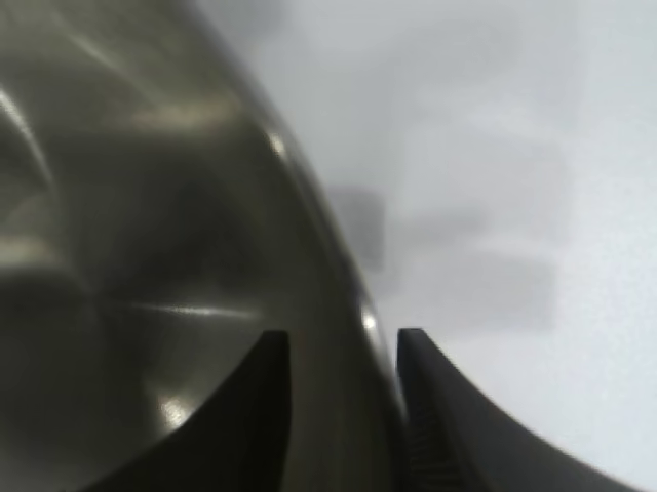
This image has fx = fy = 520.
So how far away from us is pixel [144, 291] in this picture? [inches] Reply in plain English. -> Somewhere near 5.7 inches.
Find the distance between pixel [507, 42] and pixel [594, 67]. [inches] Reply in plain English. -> My estimate is 1.0 inches.
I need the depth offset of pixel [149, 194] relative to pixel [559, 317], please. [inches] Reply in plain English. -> -0.9 inches.
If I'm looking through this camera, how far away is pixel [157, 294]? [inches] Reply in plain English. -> 5.6 inches, roughly.
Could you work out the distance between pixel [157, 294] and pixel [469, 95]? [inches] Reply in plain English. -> Roughly 4.2 inches.
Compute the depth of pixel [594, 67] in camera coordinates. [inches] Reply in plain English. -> Approximately 6.1 inches.
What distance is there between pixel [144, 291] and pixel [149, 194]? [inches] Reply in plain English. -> The distance is about 1.0 inches.
